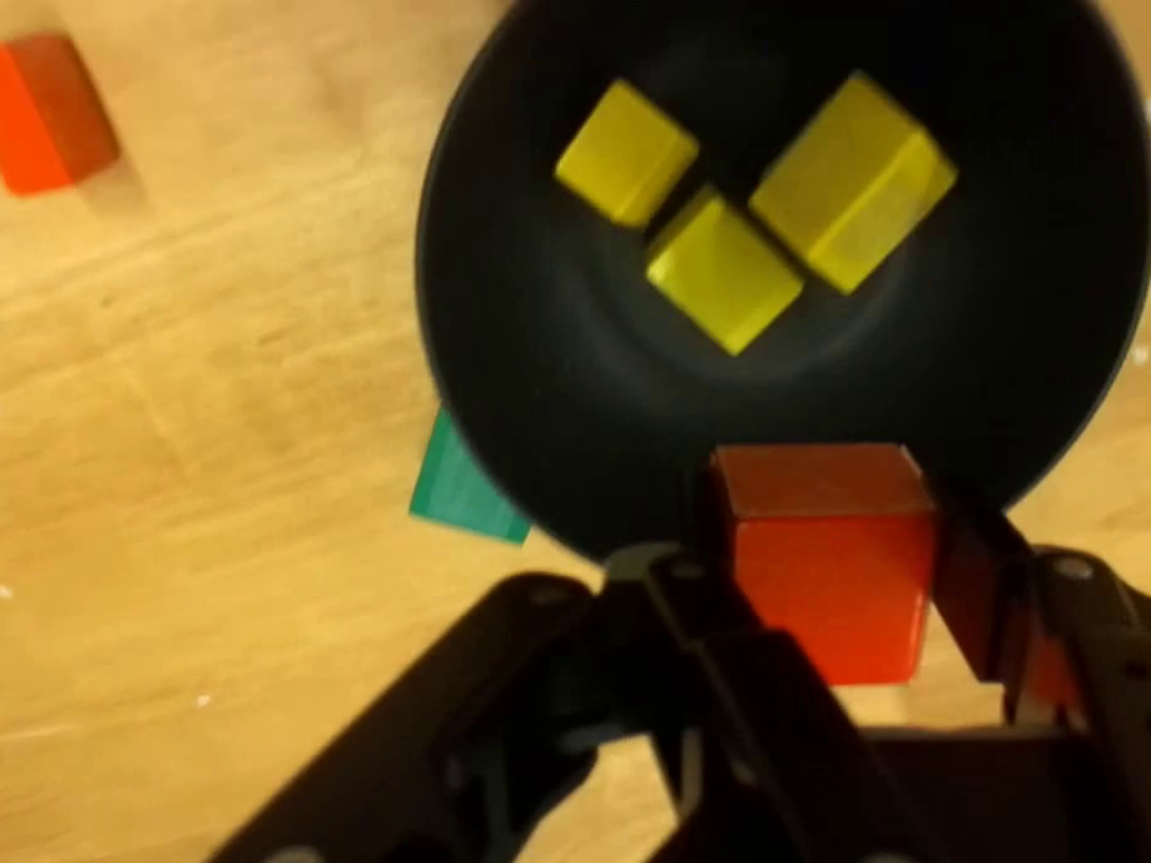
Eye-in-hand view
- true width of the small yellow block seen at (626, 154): 0.028 m.
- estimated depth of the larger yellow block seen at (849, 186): 0.227 m.
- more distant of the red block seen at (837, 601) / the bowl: The bowl.
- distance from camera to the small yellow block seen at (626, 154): 0.229 m.
